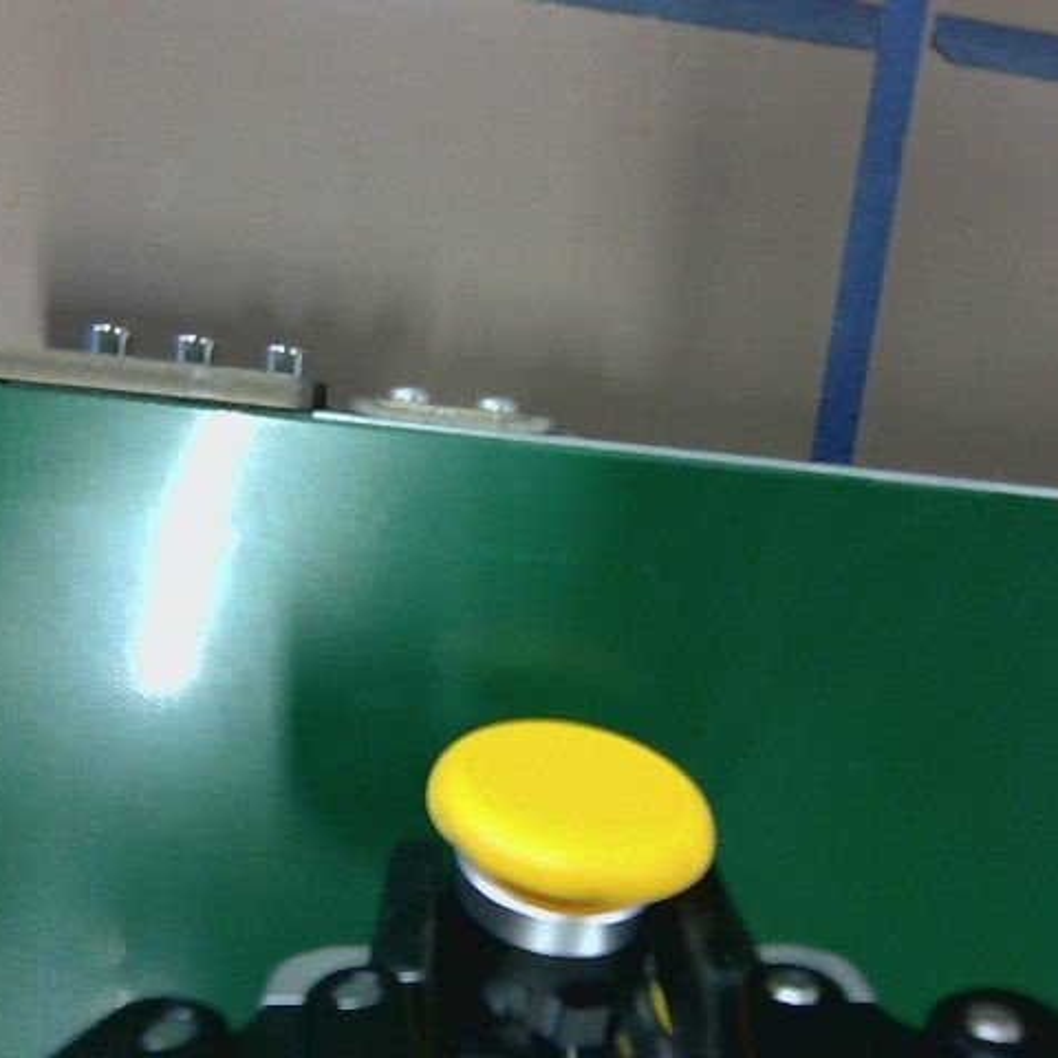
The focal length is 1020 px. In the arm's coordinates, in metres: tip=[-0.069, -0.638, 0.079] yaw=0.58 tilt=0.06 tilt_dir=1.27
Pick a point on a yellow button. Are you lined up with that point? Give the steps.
Yellow button: pixel (583, 821)
Spot straight below the gripper: (563, 899)
Gap right in the image ≈ 0.001 m
Gap up in the image ≈ 0.021 m
Image right, in the arm's axes = (cos(yaw), sin(yaw)) = (cos(0.58), sin(0.58)) = (0.836, 0.548)
Image up, in the arm's axes = (-sin(yaw), cos(yaw)) = (-0.548, 0.836)
Move = gap right * image right + gap up * image up = 0.001 * (0.836, 0.548) + 0.021 * (-0.548, 0.836) = (-0.011, 0.018) m
New position = tip + move = (-0.069, -0.638) + (-0.011, 0.018) = (-0.080, -0.620) m
Length of the move = sqrt((-0.011)^2 + 0.018^2) = 0.021 m
Lined up (within 0.02 m)? 0.021 >= 0.02, so no
